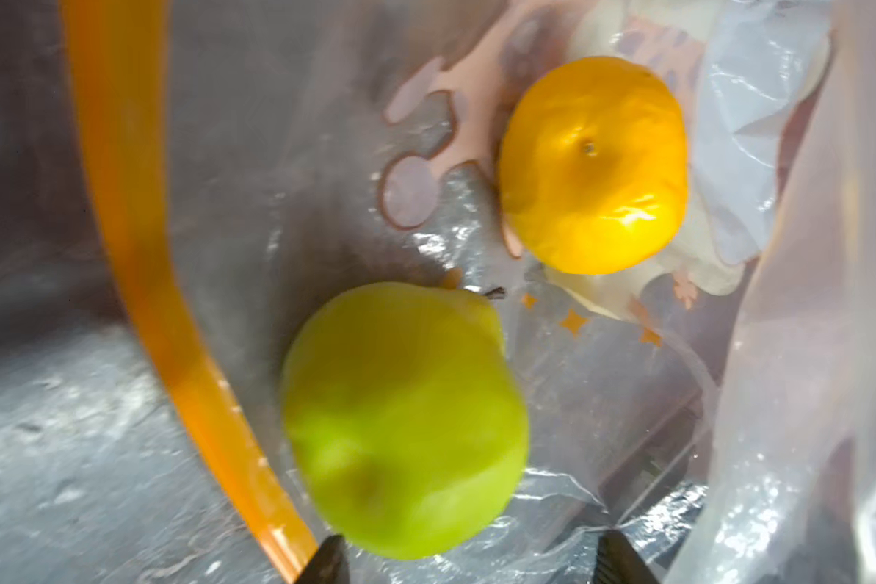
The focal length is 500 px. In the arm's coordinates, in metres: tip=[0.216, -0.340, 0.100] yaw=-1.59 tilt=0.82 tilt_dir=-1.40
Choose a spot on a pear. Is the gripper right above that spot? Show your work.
Pear: at (404, 419)
Spot straight below the gripper: (328, 434)
Gap right in the image ≈ 0.014 m
Gap up in the image ≈ 0.005 m
Image right, in the arm's axes = (cos(yaw), sin(yaw)) = (cos(-1.59), sin(-1.59)) = (-0.019, -1.000)
Image up, in the arm's axes = (-sin(yaw), cos(yaw)) = (1.000, -0.019)
Move = gap right * image right + gap up * image up = 0.014 * (-0.019, -1.000) + 0.005 * (1.000, -0.019) = (0.005, -0.014) m
Goal = tip + move = (0.216, -0.340) + (0.005, -0.014) = (0.221, -0.354) m
Length of the move = sqrt(0.005^2 + (-0.014)^2) = 0.015 m
Lined up (within 0.02 m)? 0.015 < 0.02, so yes
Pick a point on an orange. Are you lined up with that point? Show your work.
Orange: at (595, 162)
Spot straight below the gripper: (328, 434)
Gap right in the image ≈ 0.105 m
Gap up in the image ≈ 0.058 m
Image right, in the arm's axes = (cos(yaw), sin(yaw)) = (cos(-1.59), sin(-1.59)) = (-0.019, -1.000)
Image up, in the arm's axes = (-sin(yaw), cos(yaw)) = (1.000, -0.019)
Move = gap right * image right + gap up * image up = 0.105 * (-0.019, -1.000) + 0.058 * (1.000, -0.019) = (0.056, -0.106) m
Goal = tip + move = (0.216, -0.340) + (0.056, -0.106) = (0.272, -0.446) m
Length of the move = sqrt(0.056^2 + (-0.106)^2) = 0.120 m
Lined up (within 0.02 m)? 0.120 >= 0.02, so no
